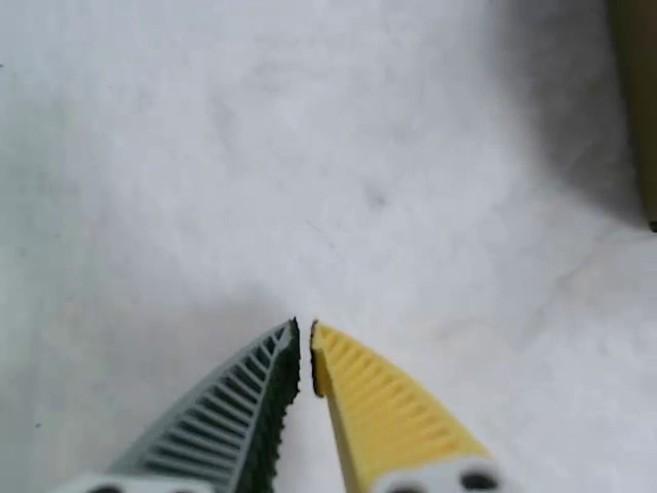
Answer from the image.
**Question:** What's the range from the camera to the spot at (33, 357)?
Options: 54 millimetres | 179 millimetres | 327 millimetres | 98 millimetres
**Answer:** 179 millimetres

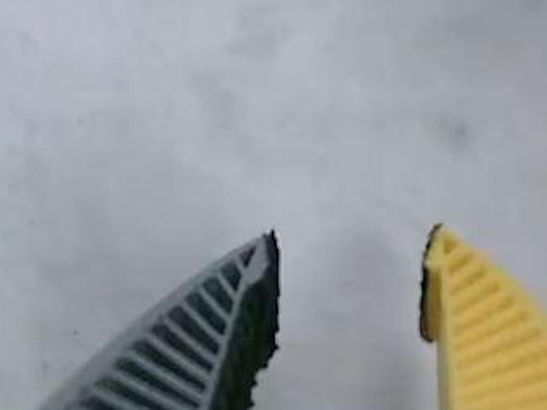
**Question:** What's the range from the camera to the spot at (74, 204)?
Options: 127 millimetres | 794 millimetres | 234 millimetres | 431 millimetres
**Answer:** 234 millimetres

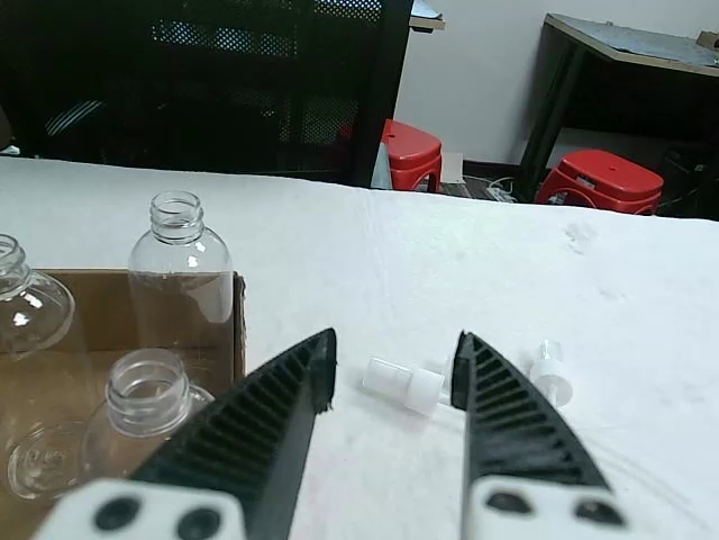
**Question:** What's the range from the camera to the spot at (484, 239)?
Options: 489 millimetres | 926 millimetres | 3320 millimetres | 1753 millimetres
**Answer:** 489 millimetres

